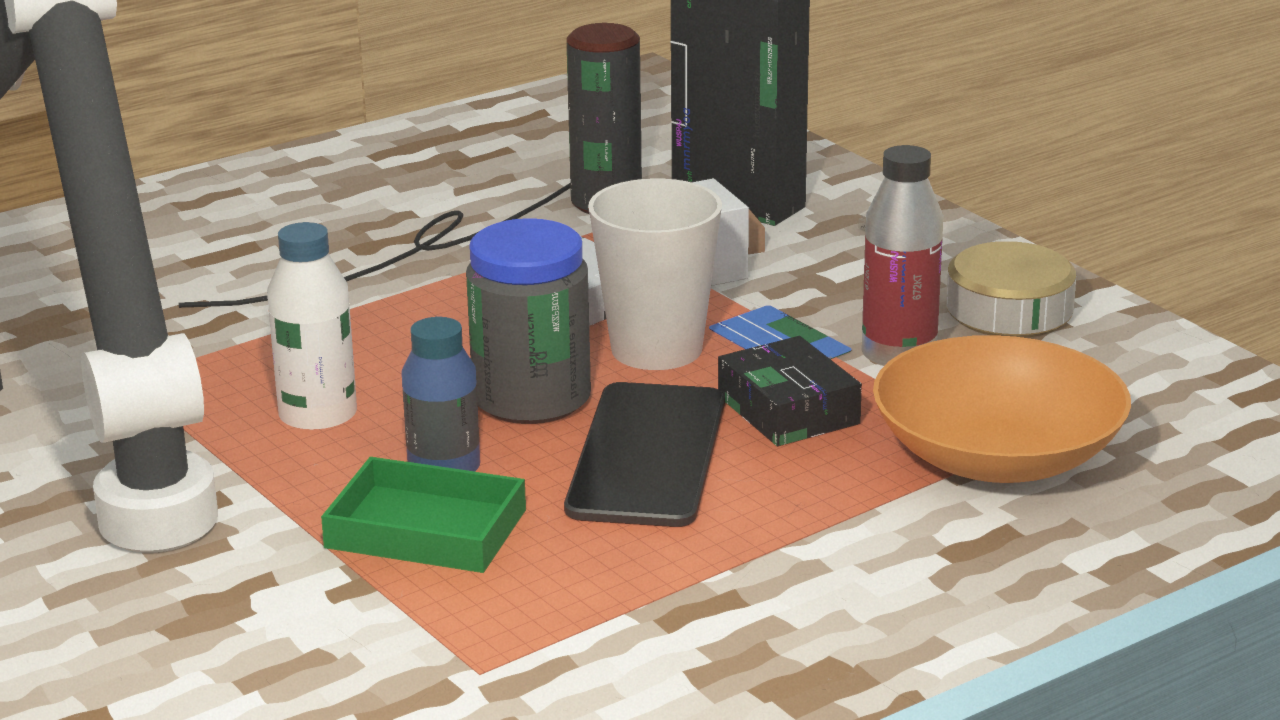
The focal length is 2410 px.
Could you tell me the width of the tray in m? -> 0.10
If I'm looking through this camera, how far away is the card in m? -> 1.60
